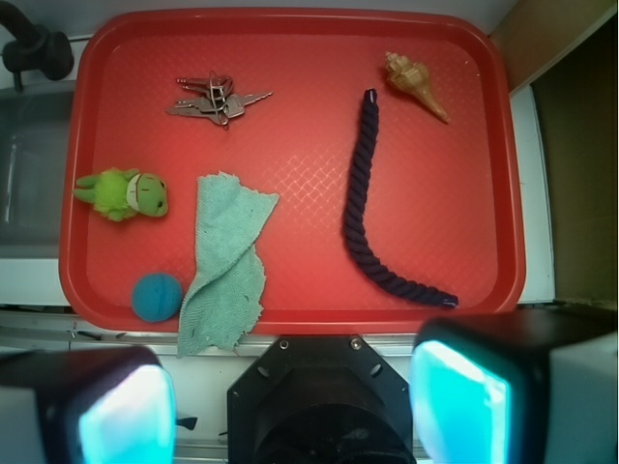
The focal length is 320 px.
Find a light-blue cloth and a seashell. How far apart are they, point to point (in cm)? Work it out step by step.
Light-blue cloth: at (229, 262), depth ≈ 26.3 cm
Seashell: at (417, 85), depth ≈ 27.3 cm
Offset in the image plane ≈ 22.3 cm
Depth offset = 27.3 - 26.3 = 1.0 cm
Distance = √(offset in the image plane² + depth offset²) = √(22.3² + 1.0²) = 22.3 cm
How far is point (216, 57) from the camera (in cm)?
29.2
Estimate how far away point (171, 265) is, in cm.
27.6
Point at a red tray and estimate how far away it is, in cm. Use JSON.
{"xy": [309, 69], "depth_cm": 28.9}
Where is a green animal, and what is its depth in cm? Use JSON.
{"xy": [122, 193], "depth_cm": 25.2}
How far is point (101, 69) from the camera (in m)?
0.29
